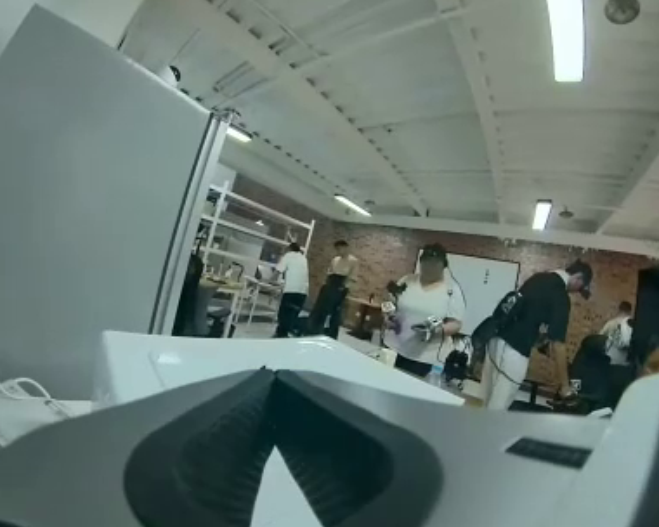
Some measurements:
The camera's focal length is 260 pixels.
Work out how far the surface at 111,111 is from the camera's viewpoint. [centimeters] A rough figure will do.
41 centimeters.
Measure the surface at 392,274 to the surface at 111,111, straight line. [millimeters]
5455 millimeters.
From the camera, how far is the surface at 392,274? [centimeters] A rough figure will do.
552 centimeters.
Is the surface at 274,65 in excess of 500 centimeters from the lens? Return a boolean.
False
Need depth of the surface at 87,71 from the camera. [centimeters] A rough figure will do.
33 centimeters.
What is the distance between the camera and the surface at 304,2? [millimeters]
1498 millimeters.
